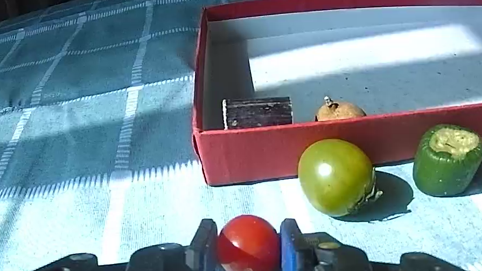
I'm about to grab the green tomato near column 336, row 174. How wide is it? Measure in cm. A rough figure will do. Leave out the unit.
3

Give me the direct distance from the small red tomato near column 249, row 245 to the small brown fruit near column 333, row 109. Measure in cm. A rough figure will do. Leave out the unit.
9

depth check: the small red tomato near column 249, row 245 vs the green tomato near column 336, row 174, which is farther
green tomato

